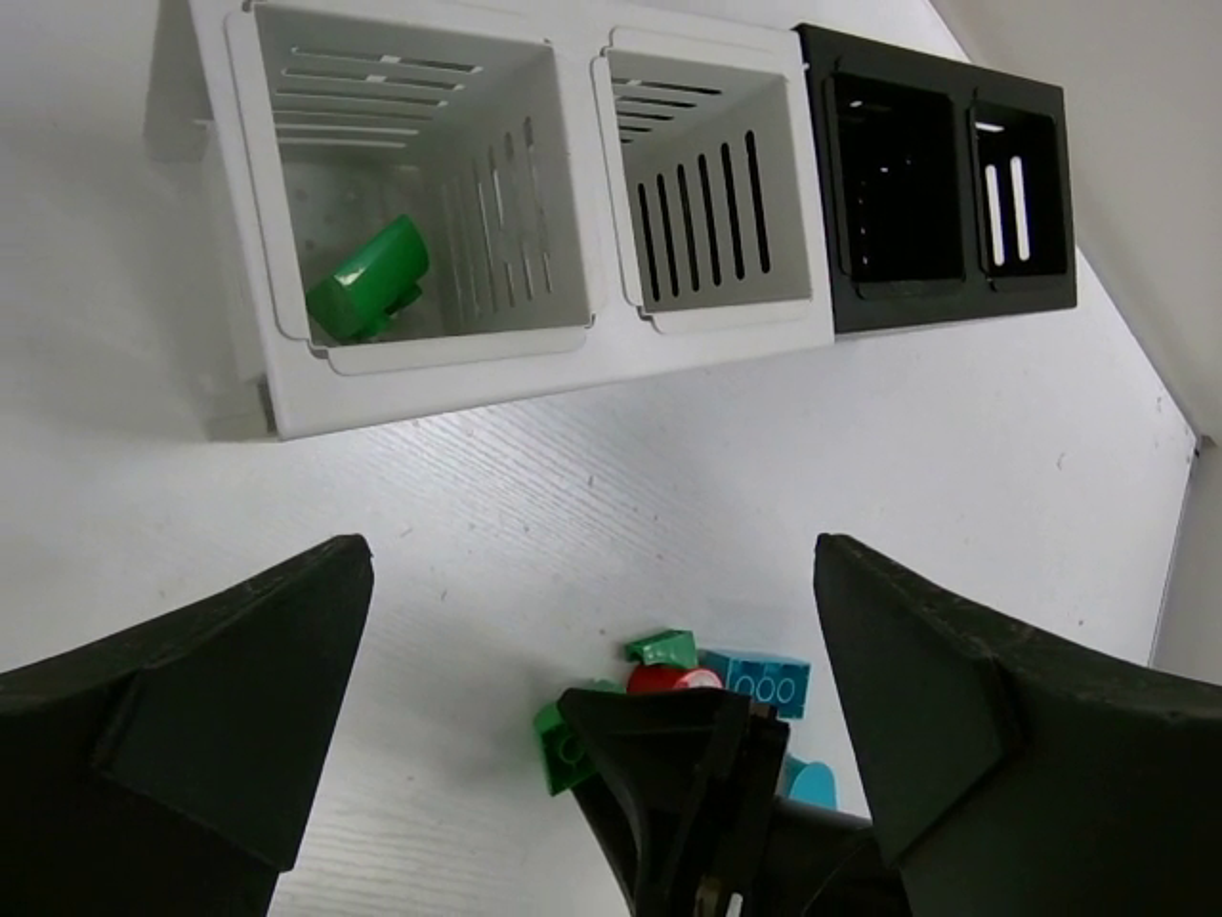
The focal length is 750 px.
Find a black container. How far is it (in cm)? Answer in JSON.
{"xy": [944, 153], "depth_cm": 30.8}
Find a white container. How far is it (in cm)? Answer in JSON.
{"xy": [333, 119], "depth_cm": 22.4}
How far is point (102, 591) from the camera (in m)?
0.248
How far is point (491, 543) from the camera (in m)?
0.330
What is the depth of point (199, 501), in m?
0.264
